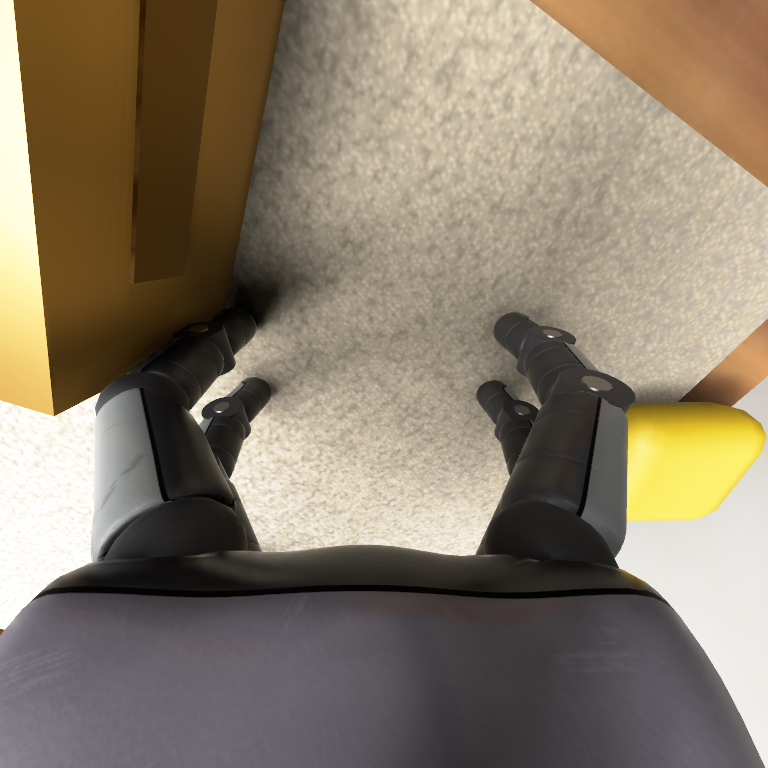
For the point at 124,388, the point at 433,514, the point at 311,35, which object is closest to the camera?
the point at 124,388

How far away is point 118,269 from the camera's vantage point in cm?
6.5

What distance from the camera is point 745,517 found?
0.49 m

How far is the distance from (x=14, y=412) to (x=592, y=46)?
1.015 ft

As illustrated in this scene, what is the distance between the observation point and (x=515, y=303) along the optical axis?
4.98 inches

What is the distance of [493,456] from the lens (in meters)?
0.17

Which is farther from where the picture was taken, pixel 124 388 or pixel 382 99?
pixel 382 99

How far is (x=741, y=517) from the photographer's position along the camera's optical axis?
1.621 ft

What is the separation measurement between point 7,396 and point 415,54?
149 millimetres

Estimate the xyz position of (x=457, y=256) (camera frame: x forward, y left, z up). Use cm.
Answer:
(11.7, -3.2, 5.5)

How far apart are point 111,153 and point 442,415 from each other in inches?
5.76

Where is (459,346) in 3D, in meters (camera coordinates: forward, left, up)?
(0.136, -0.037, 0.019)

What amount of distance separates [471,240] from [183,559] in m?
0.13

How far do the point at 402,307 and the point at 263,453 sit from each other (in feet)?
0.39

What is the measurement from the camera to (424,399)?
149 mm

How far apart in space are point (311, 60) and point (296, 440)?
0.16 metres

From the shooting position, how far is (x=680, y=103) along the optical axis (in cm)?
10.1

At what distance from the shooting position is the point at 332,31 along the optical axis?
88mm

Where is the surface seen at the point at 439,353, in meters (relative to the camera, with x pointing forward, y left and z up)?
(0.137, -0.028, 0.015)

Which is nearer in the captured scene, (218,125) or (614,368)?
(218,125)

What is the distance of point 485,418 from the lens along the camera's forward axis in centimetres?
15.5

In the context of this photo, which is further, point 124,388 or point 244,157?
point 244,157

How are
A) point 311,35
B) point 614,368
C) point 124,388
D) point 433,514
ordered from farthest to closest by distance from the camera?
point 433,514
point 614,368
point 311,35
point 124,388
